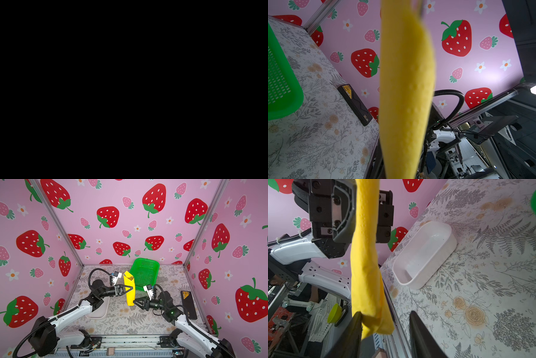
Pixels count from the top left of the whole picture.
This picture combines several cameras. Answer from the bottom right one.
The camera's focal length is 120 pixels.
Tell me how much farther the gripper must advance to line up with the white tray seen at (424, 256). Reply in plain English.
To be level with the white tray seen at (424, 256), the gripper must still advance 13.9 inches.
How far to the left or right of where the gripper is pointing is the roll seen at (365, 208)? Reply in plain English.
Lining my fingers up with the roll seen at (365, 208) takes a sideways move of 0.4 inches left.
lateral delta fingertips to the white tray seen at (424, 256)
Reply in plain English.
Measured sideways from the fingers, the position of the white tray seen at (424, 256) is 6.4 inches right.
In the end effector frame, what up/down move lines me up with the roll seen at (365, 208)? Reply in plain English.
The up/down move of the end effector in its own frame that lines it up with the roll seen at (365, 208) is 3.1 inches up.
